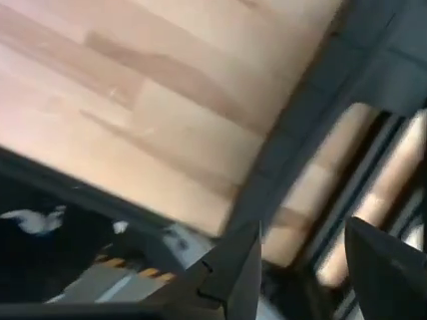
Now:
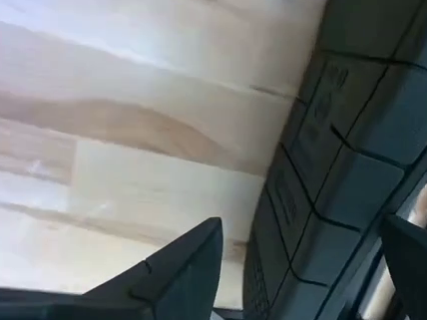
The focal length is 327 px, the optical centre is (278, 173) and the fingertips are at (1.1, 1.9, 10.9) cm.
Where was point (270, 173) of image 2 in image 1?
[269, 139]
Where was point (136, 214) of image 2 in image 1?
[168, 142]
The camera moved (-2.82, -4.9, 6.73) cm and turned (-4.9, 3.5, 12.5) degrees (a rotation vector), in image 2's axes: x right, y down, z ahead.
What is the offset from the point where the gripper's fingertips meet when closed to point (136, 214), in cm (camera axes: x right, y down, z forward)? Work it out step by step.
Same point in image 1: (168, 142)
Lens distortion: small
With the camera's turn undone = (168, 142) rotated by (4.9, -3.5, -12.5) degrees = (137, 140)
Disparity in y = 140 - 214 = -74 px
Pixels from centre = 140 - 173 = -33 px
Depth = (focal length × move down - pixels from centre × move ahead) / disparity = (327 × (-4.9) - (-33) × 6.73) / (-74) = (-1602.3 - (-222.09)) / (-74) = -1380.21 / (-74) = 18.7 cm
Right of the camera = (x - centre x) × depth / focal length = (136 - 278) × 18.7 / 327 = -8.1 cm
Down from the camera = (y - centre y) × depth / focal length = (214 - 173) × 18.7 / 327 = 2.3 cm
From the fingertips = (right, down, depth) - fingertips = (-8.1, 2.3, 18.7) - (1.1, 1.9, 10.9) = (-9.2, 0.4, 7.8) cm
Between the fingers? no
